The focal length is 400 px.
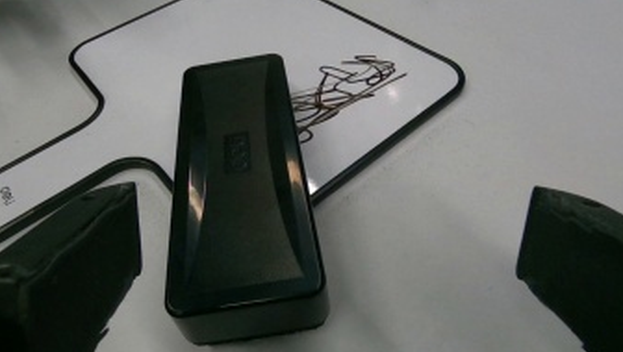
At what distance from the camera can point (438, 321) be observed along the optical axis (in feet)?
0.473

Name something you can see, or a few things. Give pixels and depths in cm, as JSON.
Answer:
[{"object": "eraser", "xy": [236, 150], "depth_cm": 15.5}]

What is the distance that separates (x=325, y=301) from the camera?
0.420 ft

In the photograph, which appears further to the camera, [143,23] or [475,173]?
[143,23]

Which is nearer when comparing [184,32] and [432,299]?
[432,299]

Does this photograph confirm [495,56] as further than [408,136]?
Yes

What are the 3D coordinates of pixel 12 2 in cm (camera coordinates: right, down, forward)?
(-25.2, -14.6, 31.9)

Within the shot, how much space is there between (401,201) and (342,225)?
0.093 ft

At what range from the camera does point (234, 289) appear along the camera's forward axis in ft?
0.396

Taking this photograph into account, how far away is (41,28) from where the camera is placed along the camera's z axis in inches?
11.31

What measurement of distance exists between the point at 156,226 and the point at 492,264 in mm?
137

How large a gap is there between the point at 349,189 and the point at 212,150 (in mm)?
63

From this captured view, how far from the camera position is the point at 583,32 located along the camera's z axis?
0.244m

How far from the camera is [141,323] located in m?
0.148

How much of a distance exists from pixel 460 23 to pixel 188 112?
18.4 cm

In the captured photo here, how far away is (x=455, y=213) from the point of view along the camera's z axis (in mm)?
171

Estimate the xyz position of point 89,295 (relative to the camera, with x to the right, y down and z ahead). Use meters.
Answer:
(-0.039, 0.021, 0.068)

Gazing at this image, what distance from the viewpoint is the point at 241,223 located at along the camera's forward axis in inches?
5.31
